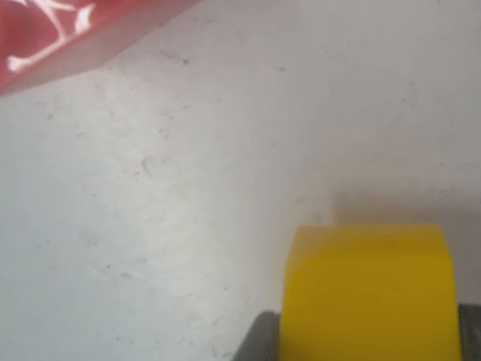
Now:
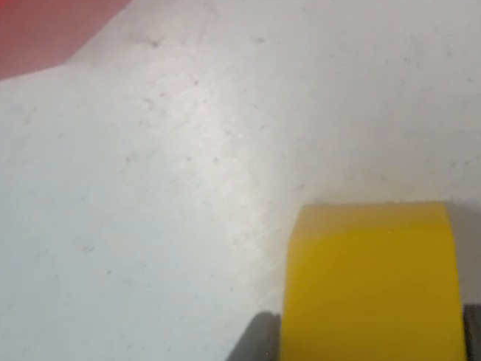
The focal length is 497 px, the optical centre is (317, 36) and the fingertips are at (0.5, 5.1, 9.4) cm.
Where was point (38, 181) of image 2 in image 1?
[52, 175]
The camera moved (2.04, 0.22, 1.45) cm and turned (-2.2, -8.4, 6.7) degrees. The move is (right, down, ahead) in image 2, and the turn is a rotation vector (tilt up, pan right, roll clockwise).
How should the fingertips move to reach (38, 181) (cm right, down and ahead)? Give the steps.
Match in image 1: (52, 175)
Lens distortion: small
Without the rotation = (52, 175) rotated by (2.2, 8.4, -6.7) degrees = (157, 171)
Disparity in x = 157 − 38 = 119 px
Pixels from centre = 157 − 317 = -160 px
Depth = (focal length × move right − pixels from centre × move ahead) / disparity = (497 × 2.04 − (-160) × 1.45) / 119 = (1013.88 − (-232)) / 119 = 1245.88 / 119 = 10.5 cm
Right of the camera = (x − centre x) × depth / focal length = (38 − 317) × 10.5 / 497 = -5.9 cm
Down from the camera = (y − centre y) × depth / focal length = (181 − 36) × 10.5 / 497 = 3.1 cm
From the fingertips = (right, down, depth) − fingertips = (-5.9, 3.1, 10.5) − (0.5, 5.1, 9.4) = (-6.4, -2.0, 1.1) cm
Between the fingers? no
